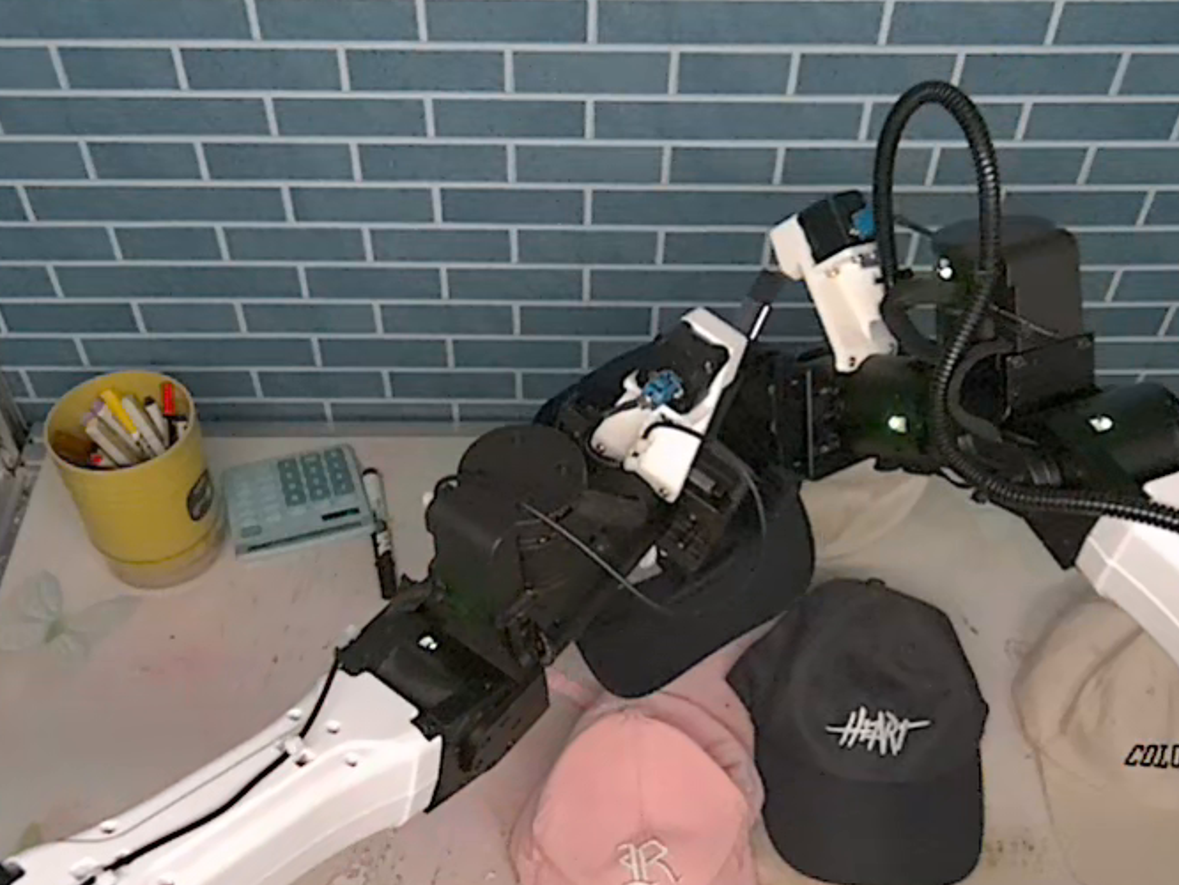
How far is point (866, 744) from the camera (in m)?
0.96
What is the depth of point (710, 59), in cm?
98.0
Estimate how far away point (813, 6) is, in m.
0.95
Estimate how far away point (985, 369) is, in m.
0.63
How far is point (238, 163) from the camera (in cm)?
104.6
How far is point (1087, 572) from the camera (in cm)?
57.8
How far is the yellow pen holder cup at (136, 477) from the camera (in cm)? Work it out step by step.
Edge pixels: (55, 477), (216, 477)
True span ~ 12.1 cm
Span in the image = 216 - 55 = 161 px
Focal length ~ 1300 px
Depth = focal length * true span / span in the image = 1300 * 12.1 / 161 = 97.7 cm
